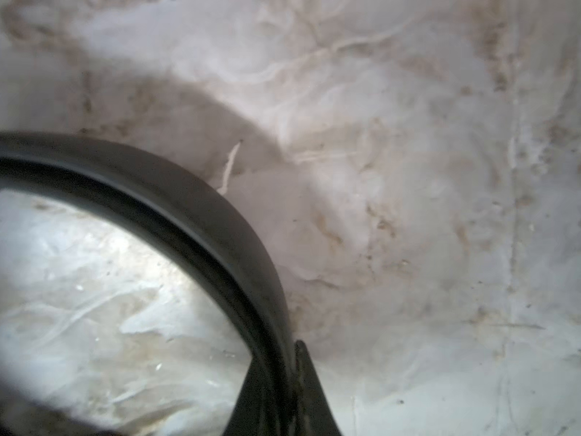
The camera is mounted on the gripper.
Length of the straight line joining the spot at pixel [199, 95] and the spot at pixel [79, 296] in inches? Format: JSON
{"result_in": 3.1}
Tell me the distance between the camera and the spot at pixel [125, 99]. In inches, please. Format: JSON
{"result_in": 2.8}
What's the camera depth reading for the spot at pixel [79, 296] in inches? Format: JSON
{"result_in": 3.3}
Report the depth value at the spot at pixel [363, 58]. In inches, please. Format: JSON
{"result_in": 3.1}
